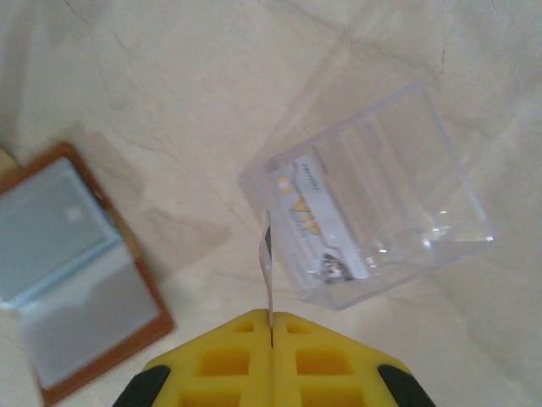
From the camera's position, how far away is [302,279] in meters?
0.251

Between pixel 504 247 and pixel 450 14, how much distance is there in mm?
179

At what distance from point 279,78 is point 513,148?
0.606 feet

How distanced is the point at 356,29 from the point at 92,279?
262mm

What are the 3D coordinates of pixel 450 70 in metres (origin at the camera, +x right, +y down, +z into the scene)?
(0.137, -0.099, 0.245)

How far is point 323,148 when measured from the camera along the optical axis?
24.6cm

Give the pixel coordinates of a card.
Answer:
[267,255]

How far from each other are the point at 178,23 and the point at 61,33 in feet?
0.277

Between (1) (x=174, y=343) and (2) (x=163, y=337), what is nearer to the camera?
(2) (x=163, y=337)

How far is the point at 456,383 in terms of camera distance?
258 mm

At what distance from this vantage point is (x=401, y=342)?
0.255 meters

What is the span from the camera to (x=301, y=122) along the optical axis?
245mm

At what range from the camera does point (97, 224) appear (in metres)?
0.234

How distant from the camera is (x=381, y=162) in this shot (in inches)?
9.73

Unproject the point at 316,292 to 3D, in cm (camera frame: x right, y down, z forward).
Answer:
(3.7, 6.7, 25.2)

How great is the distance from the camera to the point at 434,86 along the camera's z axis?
24.5 cm

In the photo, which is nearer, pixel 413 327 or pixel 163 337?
pixel 163 337
